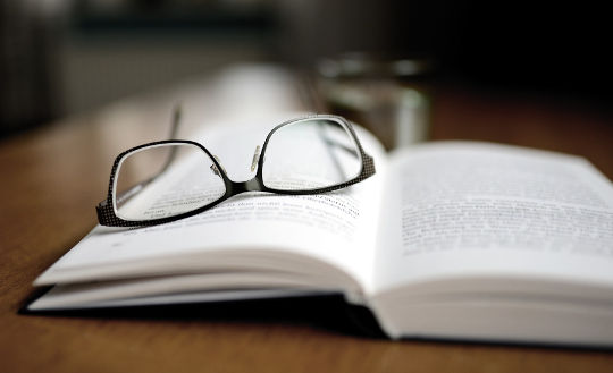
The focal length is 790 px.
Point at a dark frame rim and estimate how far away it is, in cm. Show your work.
Pixel: (228, 183)
Endpoints: (99, 203), (369, 155)
Size in pixels = sqrt((369 - 99)**2 + (203 - 155)**2) = 274 px
Physical size ~ 12.5 cm
Distance = focal length * physical size / size in pixels = 790 * 12.5 / 274 = 36.0 cm
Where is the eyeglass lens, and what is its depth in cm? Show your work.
Pixel: (169, 184)
Endpoints: (116, 192), (218, 171)
Size in pixels = sqrt((218 - 116)**2 + (192 - 171)**2) = 104 px
Physical size ~ 5.2 cm
Distance = focal length * physical size / size in pixels = 790 * 5.2 / 104 = 39.5 cm
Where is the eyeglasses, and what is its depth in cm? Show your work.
Pixel: (208, 181)
Endpoints: (97, 206), (362, 150)
Size in pixels = sqrt((362 - 97)**2 + (206 - 150)**2) = 271 px
Physical size ~ 13.6 cm
Distance = focal length * physical size / size in pixels = 790 * 13.6 / 271 = 39.6 cm
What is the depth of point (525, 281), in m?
0.300
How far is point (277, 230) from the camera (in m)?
0.319
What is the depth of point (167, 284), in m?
0.311
